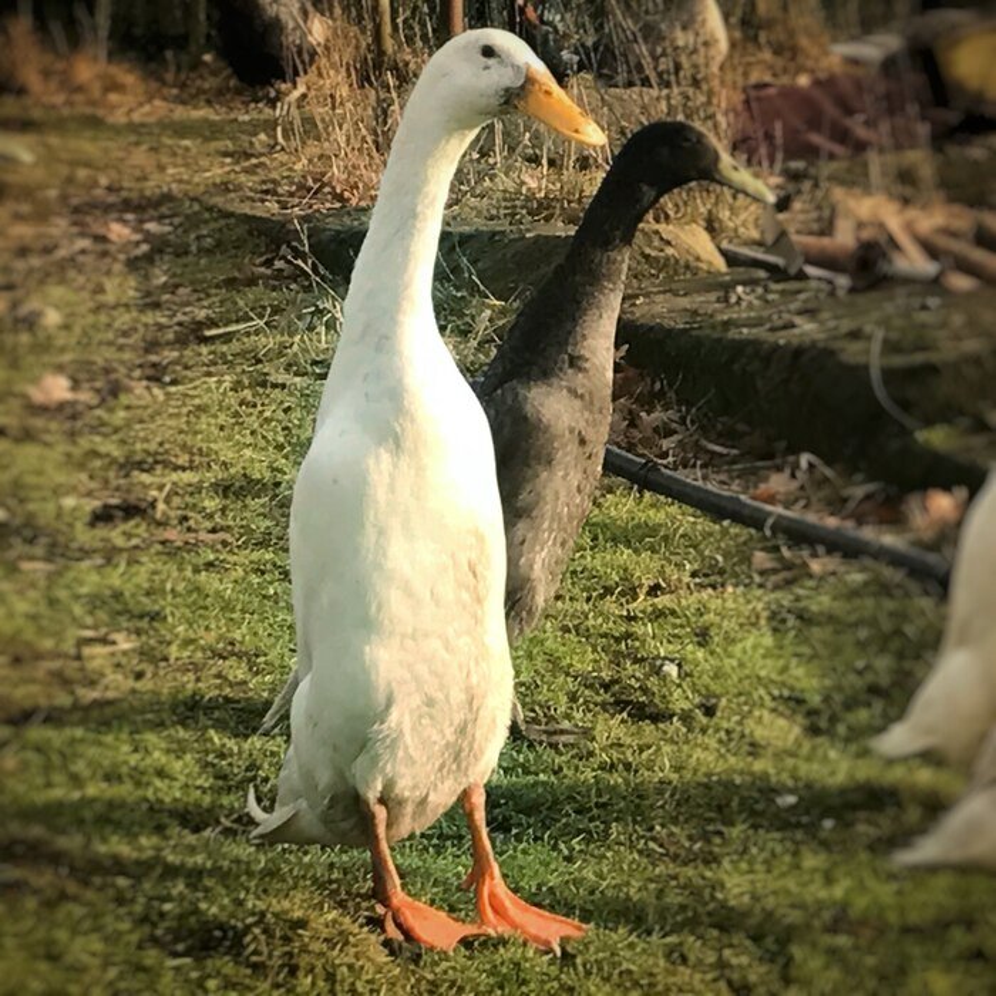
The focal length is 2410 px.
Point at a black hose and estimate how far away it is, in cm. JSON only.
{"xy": [771, 518], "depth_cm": 211.7}
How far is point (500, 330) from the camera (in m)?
2.400
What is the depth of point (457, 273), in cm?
235.3
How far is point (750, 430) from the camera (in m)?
2.129
